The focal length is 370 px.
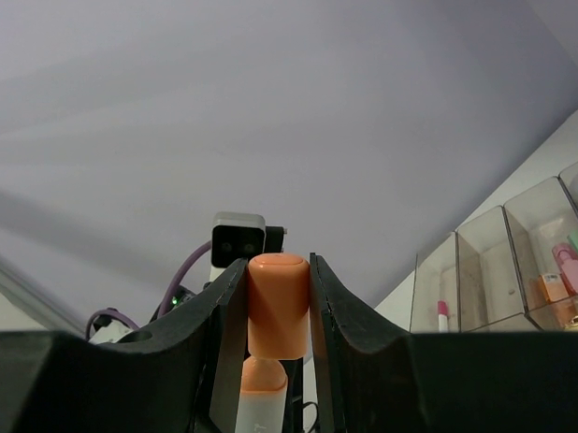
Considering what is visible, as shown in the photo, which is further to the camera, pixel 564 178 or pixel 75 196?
pixel 75 196

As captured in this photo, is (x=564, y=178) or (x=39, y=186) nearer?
(x=564, y=178)

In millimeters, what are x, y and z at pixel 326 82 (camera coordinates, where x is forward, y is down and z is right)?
(666, -241, 68)

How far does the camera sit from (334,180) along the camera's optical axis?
0.703 metres

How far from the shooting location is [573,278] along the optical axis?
0.413 m

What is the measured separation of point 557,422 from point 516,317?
1.343ft

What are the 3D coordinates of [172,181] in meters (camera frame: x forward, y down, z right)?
(0.690, -0.064, -0.217)

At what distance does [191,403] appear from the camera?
60mm

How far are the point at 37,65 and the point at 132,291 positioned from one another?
1.440 feet

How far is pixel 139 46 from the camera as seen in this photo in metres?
0.639

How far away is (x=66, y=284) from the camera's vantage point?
72.5cm

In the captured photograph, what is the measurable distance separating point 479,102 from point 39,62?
2.598 feet

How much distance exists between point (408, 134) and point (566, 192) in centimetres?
29.1

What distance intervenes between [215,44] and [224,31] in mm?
27

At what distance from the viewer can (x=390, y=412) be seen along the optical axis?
1.51 inches

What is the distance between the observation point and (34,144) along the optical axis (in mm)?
666

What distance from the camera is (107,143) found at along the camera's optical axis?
2.201 feet

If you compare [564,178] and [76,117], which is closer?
[564,178]

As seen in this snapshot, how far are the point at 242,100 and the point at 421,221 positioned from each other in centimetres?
41.2

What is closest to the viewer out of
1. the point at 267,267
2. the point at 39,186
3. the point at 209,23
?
the point at 267,267

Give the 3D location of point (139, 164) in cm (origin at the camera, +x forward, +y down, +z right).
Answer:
(68.1, -9.6, -27.4)

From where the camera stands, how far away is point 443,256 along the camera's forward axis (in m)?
0.649

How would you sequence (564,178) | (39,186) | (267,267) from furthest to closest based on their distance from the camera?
(39,186) > (564,178) > (267,267)
